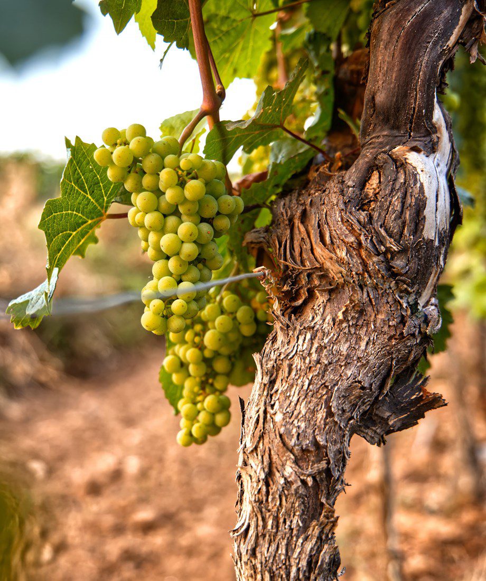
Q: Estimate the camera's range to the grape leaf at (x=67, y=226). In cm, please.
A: Approx. 58 centimetres
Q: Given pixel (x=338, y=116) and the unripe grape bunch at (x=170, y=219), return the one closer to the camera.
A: The unripe grape bunch at (x=170, y=219)
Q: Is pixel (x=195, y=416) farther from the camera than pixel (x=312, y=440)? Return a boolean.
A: True
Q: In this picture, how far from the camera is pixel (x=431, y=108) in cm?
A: Approx. 55 centimetres
